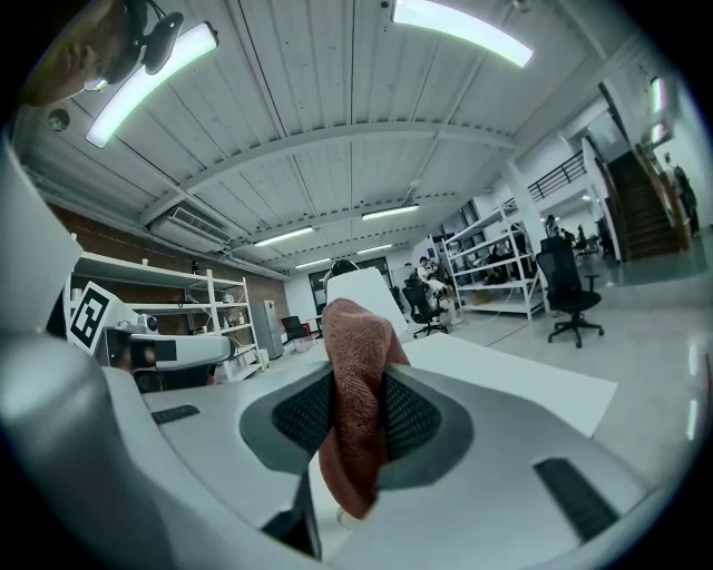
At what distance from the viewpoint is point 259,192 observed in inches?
86.20

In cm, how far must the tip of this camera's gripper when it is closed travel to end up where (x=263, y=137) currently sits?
225.9

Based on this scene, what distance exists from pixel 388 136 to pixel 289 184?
1.568 m

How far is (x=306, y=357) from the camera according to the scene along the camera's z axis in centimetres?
359.0

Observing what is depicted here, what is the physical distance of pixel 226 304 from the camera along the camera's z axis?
252.2 cm

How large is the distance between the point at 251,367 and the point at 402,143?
184.26 inches

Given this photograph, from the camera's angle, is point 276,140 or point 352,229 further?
point 352,229

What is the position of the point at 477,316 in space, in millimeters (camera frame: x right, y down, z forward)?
(2563, 784, 3110)

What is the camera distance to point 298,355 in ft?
12.608

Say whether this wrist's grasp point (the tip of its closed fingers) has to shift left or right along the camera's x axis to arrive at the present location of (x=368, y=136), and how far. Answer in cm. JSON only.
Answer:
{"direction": "right", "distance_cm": 12.3}

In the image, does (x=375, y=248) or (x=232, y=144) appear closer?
(x=232, y=144)

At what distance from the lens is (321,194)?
270.3 cm

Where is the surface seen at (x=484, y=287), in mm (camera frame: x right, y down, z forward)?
(2495, 150, 2858)

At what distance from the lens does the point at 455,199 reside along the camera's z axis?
11.381ft

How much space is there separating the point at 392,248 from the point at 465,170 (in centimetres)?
320.6

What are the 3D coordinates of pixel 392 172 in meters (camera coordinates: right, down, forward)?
(0.587, -1.812, 2.495)

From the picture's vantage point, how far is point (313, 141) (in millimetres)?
1435

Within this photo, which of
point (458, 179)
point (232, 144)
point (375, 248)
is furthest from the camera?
point (375, 248)

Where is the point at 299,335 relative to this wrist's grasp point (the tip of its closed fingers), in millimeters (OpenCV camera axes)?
(-1531, 1409, 4061)

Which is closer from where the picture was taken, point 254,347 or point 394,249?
point 254,347

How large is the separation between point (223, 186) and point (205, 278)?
141.1 cm

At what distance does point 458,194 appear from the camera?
3.429 meters

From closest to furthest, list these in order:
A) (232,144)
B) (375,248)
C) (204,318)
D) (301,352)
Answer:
(232,144) → (204,318) → (301,352) → (375,248)

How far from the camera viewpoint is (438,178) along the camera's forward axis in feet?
9.243

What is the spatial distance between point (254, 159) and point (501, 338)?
3786mm

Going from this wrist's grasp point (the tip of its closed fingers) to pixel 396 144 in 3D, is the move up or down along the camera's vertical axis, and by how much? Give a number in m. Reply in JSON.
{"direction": "up", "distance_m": 1.915}

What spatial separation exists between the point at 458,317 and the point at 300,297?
445.9 cm
